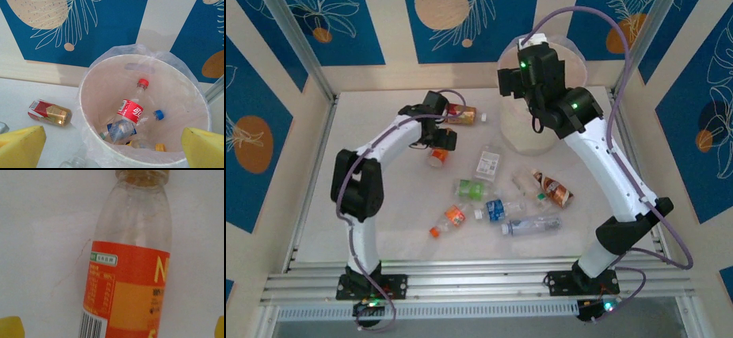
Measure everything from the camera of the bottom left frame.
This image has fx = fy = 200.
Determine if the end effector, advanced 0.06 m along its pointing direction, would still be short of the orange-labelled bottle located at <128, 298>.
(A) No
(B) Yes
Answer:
A
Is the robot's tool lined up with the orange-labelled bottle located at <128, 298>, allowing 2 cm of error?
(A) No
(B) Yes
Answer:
B
